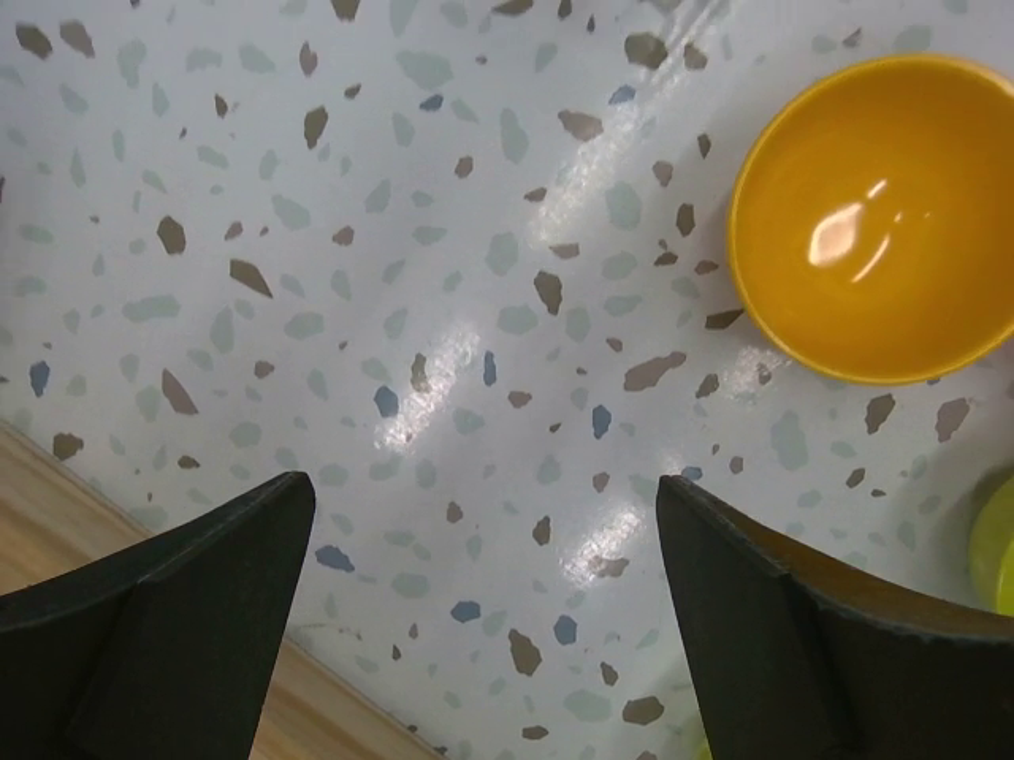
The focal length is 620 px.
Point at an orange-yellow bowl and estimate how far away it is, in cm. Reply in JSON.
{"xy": [880, 214], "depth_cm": 24.8}
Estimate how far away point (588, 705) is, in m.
0.316
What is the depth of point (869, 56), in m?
0.255
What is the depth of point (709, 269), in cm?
27.6
